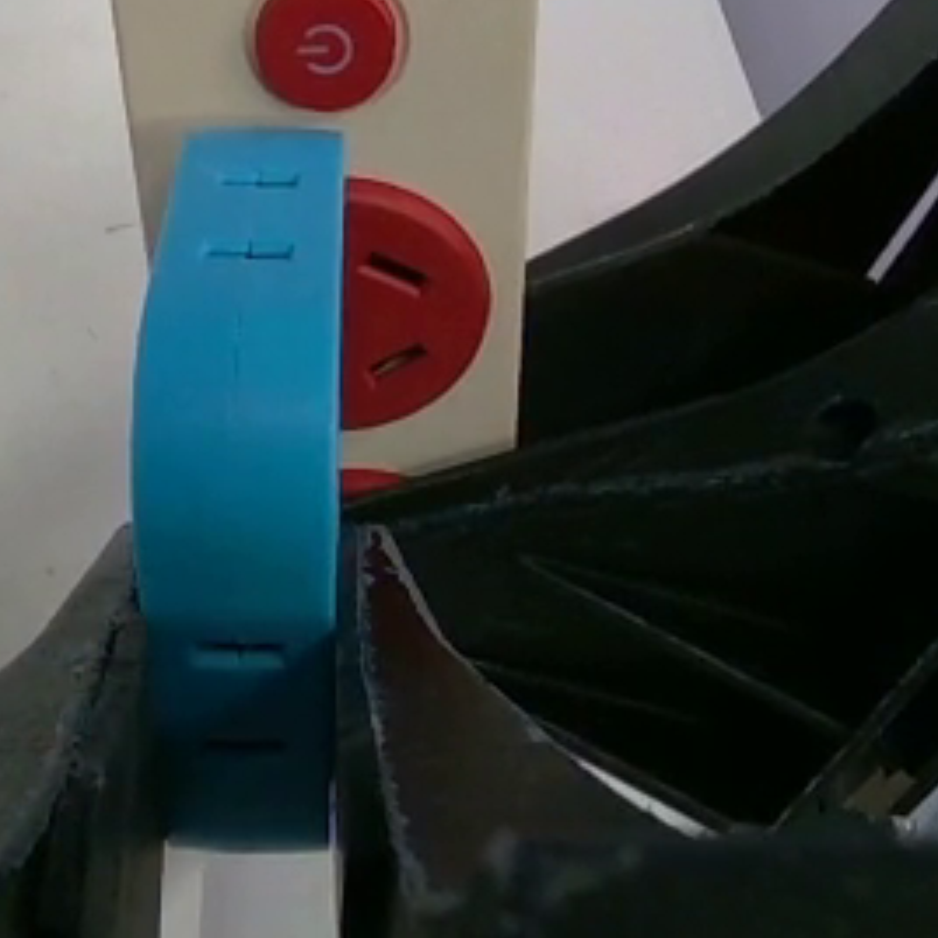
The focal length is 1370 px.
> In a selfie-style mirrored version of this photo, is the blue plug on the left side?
no
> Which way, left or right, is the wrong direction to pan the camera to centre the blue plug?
right
